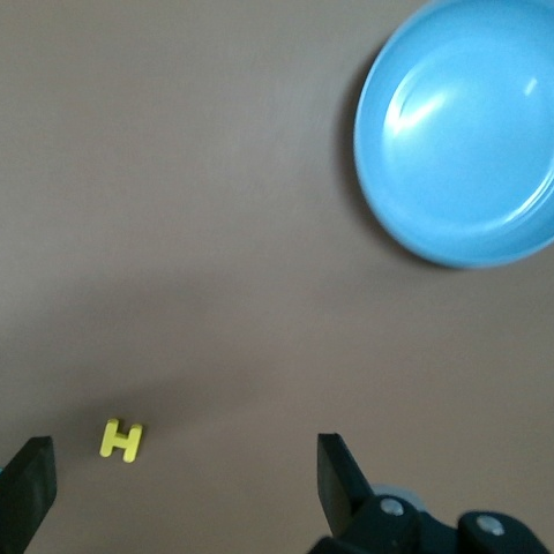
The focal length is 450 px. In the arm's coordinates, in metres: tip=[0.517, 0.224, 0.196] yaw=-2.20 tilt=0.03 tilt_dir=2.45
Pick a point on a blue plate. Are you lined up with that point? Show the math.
Blue plate: at (469, 126)
Going straight down, the gripper lands at: (200, 316)
Error right in the image ≈ 0.209 m
Error up in the image ≈ 0.147 m
Image right, in the arm's axes = (cos(yaw), sin(yaw)) = (cos(-2.20), sin(-2.20)) = (-0.589, -0.808)
Image up, in the arm's axes = (-sin(yaw), cos(yaw)) = (0.808, -0.589)
Move = error right · image right + error up · image up = 0.209 · (-0.589, -0.808) + 0.147 · (0.808, -0.589) = (-0.004, -0.255) m
Goal = tip + move = (0.517, 0.224) + (-0.004, -0.255) = (0.513, -0.031) m
Distance to move = √((-0.004)² + (-0.255)²) = 0.255 m
Lined up (within 0.02 m)? 0.255 ≥ 0.02, so no
